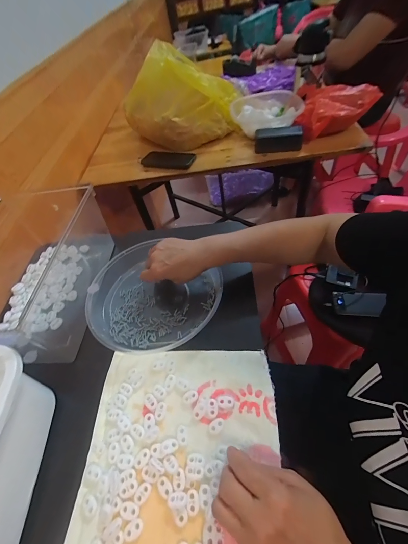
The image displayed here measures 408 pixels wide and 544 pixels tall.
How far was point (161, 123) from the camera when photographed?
2.558 feet

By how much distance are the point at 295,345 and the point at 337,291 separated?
55.6 cm

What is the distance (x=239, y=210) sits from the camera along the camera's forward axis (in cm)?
181.2

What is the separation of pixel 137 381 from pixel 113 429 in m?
0.064

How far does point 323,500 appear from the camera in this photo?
0.251m

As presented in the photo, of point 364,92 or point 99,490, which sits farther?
point 364,92

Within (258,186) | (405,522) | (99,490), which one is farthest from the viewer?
(258,186)

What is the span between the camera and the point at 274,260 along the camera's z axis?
1.421 ft

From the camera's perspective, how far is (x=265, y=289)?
1.122m

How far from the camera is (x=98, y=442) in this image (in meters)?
0.342

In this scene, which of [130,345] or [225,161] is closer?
[130,345]

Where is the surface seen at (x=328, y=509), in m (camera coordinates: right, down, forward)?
(0.119, 0.227, 0.248)

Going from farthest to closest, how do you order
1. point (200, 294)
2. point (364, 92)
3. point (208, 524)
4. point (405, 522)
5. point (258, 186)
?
1. point (258, 186)
2. point (364, 92)
3. point (200, 294)
4. point (208, 524)
5. point (405, 522)

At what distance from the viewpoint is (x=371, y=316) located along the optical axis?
0.662 meters

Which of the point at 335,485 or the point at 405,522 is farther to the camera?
the point at 335,485

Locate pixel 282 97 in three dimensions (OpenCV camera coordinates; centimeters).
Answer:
(27.2, -60.7, 90.1)

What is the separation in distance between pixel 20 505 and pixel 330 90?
1.110 m

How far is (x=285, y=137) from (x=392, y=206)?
49.5 cm

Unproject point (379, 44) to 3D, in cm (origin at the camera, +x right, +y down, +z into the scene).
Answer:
(75.8, -98.5, 112.4)

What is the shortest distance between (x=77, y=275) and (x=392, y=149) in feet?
5.284

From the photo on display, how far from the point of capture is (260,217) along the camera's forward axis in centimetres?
180.4

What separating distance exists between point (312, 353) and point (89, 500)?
665 mm

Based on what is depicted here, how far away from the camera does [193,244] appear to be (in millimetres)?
424
